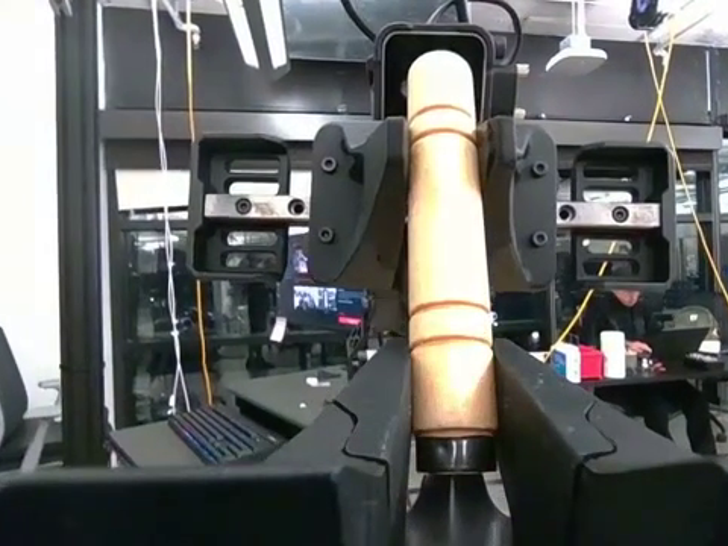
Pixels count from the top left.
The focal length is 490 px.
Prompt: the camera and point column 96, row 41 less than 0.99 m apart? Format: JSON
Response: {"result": true}

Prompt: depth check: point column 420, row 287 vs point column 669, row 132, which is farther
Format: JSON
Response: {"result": "point column 669, row 132"}

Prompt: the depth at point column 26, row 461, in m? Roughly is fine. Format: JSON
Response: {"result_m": 2.3}

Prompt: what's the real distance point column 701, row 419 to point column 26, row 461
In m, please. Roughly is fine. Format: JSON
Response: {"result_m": 3.4}

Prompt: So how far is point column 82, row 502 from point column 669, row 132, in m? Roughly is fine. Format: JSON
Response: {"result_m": 4.5}

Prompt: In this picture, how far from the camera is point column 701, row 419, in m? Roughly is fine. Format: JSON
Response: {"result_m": 2.7}

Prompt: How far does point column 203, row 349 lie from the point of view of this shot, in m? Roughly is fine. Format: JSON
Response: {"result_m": 3.6}

